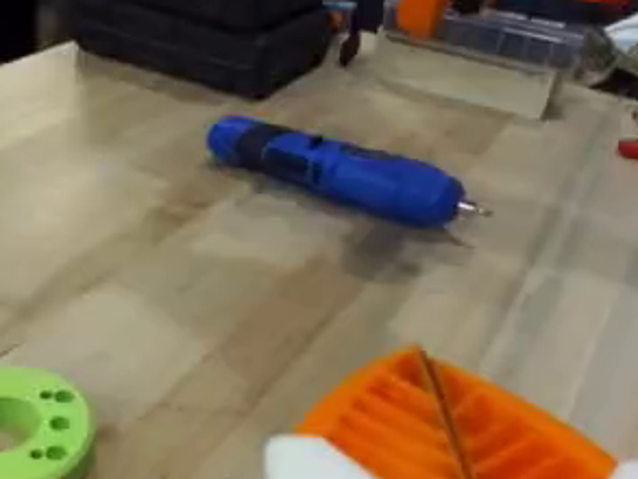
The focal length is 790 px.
The real width of the screwdriver at pixel (397, 188) is roughly 4.4 centimeters.
The span of the screwdriver at pixel (397, 188) along its longest direction is 22.1 centimeters.
Of the screwdriver at pixel (397, 188) and the lime-green disc, the lower depth value goes to the lime-green disc.
